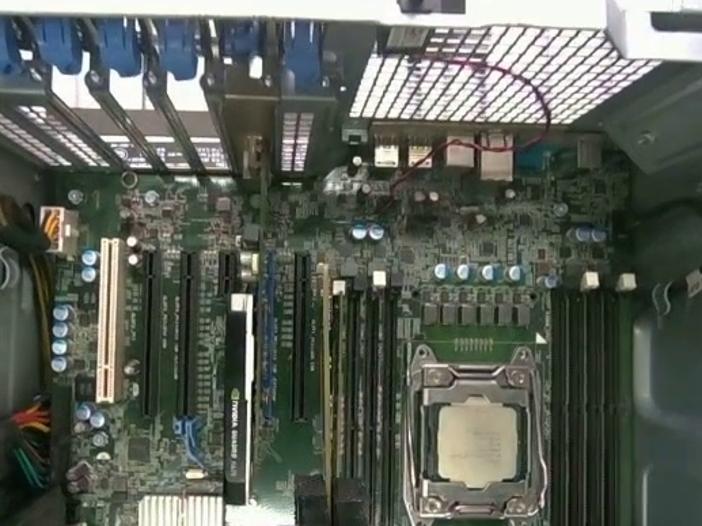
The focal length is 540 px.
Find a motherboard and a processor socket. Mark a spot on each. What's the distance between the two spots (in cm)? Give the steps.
Motherboard: pixel (409, 341), depth ≈ 29.6 cm
Processor socket: pixel (475, 464), depth ≈ 28.8 cm
Gap in the image plane ≈ 7.4 cm
Depth gap = 29.6 - 28.8 = 0.8 cm
Straight-line distance = √(gap in the image plane² + depth gap²) = √(7.4² + 0.8²) = 7.4 cm
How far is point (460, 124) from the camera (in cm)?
26.6
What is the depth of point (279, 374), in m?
0.294
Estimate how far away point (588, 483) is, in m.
0.294
